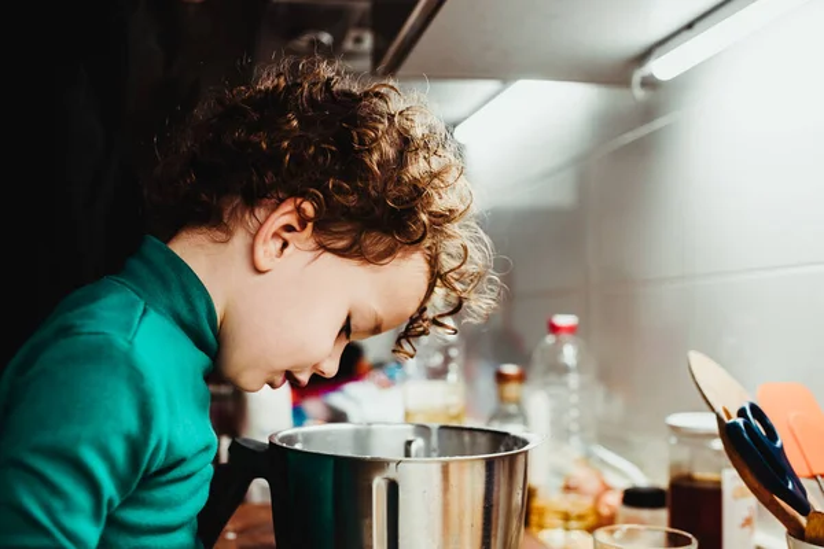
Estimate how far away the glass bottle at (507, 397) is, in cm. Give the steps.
Opposite edges: (516, 364), (506, 429)
Actual size ≈ 9.8 cm
Size in the image = √((516 − 506)² + (429 − 364)²) = 66 px
Focal length ≈ 870 px
Distance from the camera = focal length × actual size ÷ size in the image = 870 × 9.8 ÷ 66 = 129.2 cm
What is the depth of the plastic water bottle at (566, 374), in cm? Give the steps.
Opposite edges: (561, 314), (561, 442)
Actual size ≈ 20.9 cm
Size in the image = 442 − 314 = 128 px
Distance from the camera = focal length × actual size ÷ size in the image = 870 × 20.9 ÷ 128 = 142.1 cm
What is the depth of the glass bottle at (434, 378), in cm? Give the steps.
Opposite edges: (434, 330), (434, 423)
Actual size ≈ 14.3 cm
Size in the image = 423 − 330 = 93 px
Distance from the camera = focal length × actual size ÷ size in the image = 870 × 14.3 ÷ 93 = 133.8 cm
